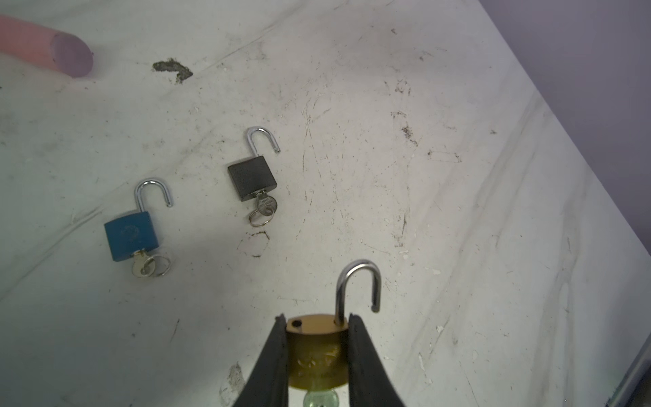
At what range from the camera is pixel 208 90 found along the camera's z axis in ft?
0.70

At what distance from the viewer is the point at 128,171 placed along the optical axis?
0.17 m

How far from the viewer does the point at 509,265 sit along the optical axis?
258 mm

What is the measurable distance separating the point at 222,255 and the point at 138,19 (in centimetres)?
22.6

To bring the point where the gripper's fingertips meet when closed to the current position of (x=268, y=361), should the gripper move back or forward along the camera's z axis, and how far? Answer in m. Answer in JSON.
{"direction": "back", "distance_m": 0.028}

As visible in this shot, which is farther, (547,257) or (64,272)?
(547,257)

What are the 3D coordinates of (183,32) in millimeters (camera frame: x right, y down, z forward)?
(-135, -156, 227)

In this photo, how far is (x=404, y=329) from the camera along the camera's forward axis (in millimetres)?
197

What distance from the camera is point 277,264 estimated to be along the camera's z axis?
0.599 ft

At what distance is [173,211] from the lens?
0.17 meters

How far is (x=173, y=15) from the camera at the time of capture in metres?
0.23

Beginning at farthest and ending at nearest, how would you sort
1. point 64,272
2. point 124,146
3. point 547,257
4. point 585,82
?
1. point 585,82
2. point 547,257
3. point 124,146
4. point 64,272

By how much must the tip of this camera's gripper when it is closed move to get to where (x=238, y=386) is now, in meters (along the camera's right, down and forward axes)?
(-0.053, 0.063, 0.056)

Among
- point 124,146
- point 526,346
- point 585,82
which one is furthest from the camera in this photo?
point 585,82

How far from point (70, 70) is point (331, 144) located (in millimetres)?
203

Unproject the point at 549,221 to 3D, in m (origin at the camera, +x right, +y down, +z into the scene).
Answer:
(0.308, 0.026, 0.306)

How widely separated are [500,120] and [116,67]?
0.48 metres

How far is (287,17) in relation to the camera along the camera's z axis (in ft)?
0.92

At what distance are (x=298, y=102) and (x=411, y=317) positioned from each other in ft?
0.73

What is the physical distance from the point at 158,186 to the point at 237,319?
0.359ft

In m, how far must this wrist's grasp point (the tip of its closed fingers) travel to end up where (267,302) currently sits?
0.09

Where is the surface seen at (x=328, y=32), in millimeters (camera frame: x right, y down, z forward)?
(11, -201, 293)

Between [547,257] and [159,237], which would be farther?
[547,257]

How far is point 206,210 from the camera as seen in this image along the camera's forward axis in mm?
180

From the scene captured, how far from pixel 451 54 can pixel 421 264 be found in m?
0.33

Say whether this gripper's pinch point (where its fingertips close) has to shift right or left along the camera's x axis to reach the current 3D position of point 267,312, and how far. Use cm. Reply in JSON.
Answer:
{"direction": "left", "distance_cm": 3.8}
